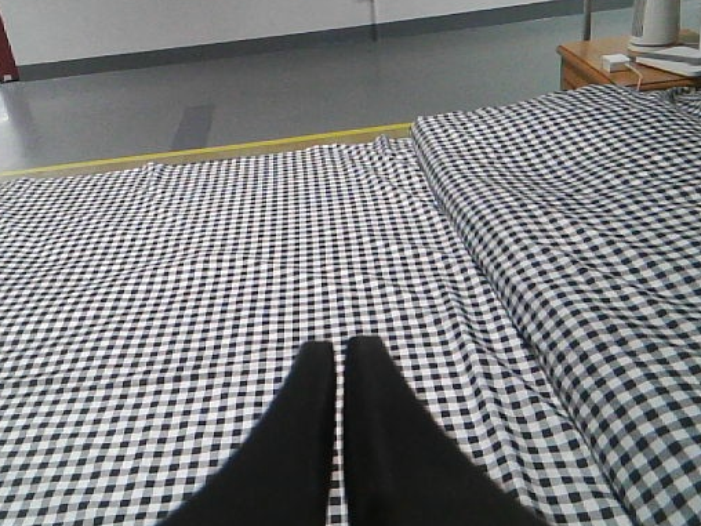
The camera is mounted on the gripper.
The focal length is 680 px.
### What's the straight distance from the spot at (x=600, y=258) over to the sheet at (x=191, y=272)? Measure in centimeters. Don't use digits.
Sixty centimetres.

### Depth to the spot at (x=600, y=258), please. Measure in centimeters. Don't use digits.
Eighty-six centimetres.

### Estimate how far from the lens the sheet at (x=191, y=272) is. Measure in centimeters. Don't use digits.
One hundred seven centimetres.

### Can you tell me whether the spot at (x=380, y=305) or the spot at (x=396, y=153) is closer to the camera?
The spot at (x=380, y=305).

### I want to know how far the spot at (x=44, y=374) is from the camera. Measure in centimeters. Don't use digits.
Eighty-eight centimetres.

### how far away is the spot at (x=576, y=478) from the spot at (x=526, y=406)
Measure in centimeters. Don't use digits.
Ten centimetres.

